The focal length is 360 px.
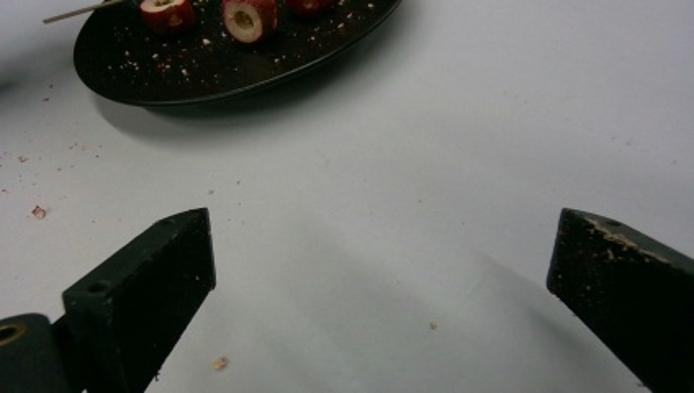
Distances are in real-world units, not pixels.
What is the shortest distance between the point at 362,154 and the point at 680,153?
0.380ft

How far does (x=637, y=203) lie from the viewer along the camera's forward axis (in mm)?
119

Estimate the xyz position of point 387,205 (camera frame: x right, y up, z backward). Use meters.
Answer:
(0.015, -0.004, -0.135)

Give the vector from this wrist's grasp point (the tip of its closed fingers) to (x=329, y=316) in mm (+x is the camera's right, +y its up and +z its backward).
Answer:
(-14, -32, -2)

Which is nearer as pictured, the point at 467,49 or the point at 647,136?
the point at 647,136

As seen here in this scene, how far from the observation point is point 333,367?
10.5 cm

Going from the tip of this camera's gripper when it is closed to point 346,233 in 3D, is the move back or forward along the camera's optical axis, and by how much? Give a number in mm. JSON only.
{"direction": "forward", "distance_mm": 19}

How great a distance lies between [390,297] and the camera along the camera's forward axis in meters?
0.12

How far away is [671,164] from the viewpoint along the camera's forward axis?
0.410 feet

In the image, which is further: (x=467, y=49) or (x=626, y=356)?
(x=467, y=49)

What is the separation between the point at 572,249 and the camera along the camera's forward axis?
8.2 cm

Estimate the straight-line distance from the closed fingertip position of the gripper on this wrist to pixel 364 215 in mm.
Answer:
22

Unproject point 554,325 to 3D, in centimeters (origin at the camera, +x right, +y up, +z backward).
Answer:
(6.0, -3.7, -10.2)

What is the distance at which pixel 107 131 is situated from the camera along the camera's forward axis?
7.64 inches

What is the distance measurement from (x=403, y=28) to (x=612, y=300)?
0.586ft

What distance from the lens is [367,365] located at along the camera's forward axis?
10.4 cm

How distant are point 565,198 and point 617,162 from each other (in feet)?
0.09

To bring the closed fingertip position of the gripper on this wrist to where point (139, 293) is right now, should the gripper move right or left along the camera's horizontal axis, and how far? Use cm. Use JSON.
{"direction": "left", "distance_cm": 4.4}

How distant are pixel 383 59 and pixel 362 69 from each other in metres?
0.01

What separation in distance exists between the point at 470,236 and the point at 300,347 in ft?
0.22

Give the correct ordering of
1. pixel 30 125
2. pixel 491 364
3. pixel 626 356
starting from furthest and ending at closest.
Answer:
1. pixel 30 125
2. pixel 491 364
3. pixel 626 356

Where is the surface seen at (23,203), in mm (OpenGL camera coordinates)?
(-156, -4, -171)

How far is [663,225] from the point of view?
11.3 cm

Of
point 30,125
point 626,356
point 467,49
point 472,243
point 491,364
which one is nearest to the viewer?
point 626,356

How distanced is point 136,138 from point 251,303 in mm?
121

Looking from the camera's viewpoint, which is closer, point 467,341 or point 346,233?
point 467,341

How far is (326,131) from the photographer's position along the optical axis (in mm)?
165
